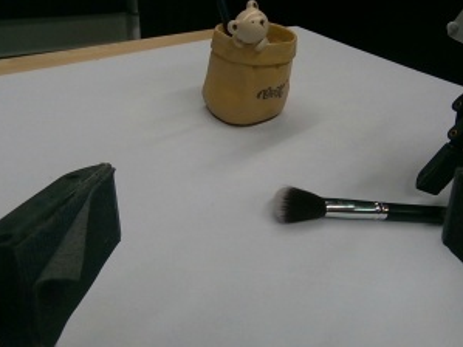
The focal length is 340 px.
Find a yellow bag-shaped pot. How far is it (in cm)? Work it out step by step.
Position in the image: (246, 78)
Edge pixels: (208, 66), (289, 80)
Apparent span = sqrt((289 - 208)^2 + (80 - 66)^2) = 82 px
Actual span ≈ 7.6 cm
Distance from the camera = focal length * actual span / apparent span = 340 * 7.6 / 82 = 31.5 cm
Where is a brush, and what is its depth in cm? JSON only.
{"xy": [299, 206], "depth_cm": 22.3}
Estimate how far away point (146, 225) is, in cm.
20.9
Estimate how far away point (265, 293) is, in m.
0.182
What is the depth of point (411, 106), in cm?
40.8
